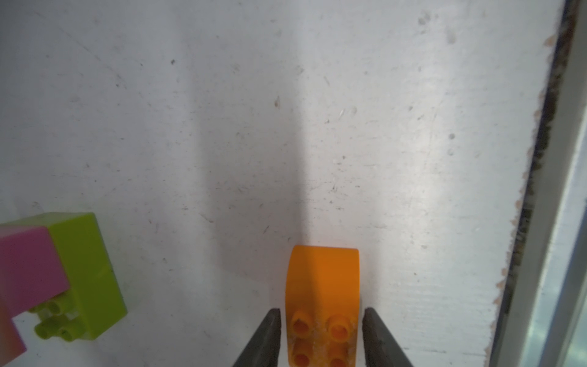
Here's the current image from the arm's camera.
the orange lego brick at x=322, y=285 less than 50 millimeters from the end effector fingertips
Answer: Yes.
